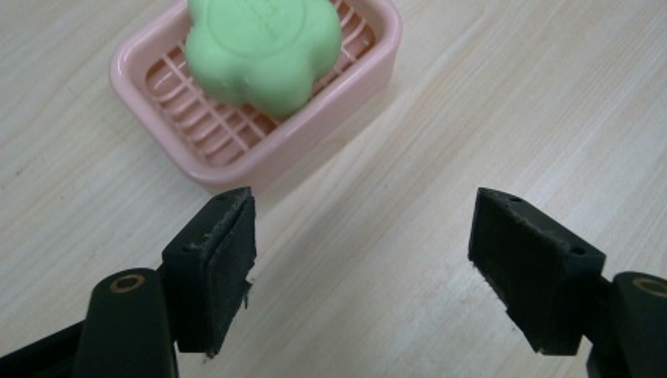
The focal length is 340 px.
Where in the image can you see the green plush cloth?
Not in frame
Is distance camera to the spot at x=505, y=205 smaller than 5 cm? Reply YES or NO.
NO
Point to the dish, then give the depth in centimeters.
x=236, y=167, 14 cm
What's the range from the camera to the spot at x=309, y=301? (Unit: centimeters) Round it.
16
Tell me the distance from the viewpoint to the soap. (Unit: centimeters) Round it.
13
